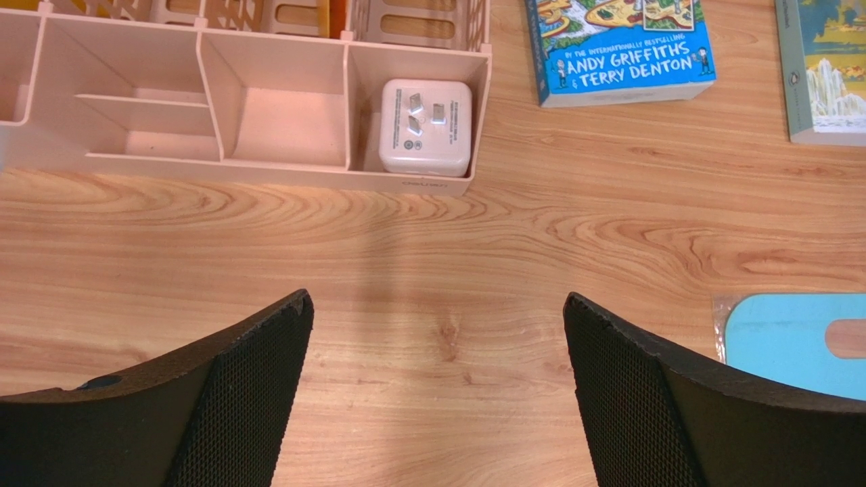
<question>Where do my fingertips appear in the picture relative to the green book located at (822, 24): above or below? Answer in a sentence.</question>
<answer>The fingertips appear below the green book located at (822, 24) in the picture.</answer>
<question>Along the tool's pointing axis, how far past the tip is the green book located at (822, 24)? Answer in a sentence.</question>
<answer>Projected onto the approach axis, the distance from the fingertips to the green book located at (822, 24) comes to 28.7 centimetres.</answer>
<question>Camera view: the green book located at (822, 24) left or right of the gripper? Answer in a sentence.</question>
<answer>To center on the green book located at (822, 24), the arm must translate right.</answer>
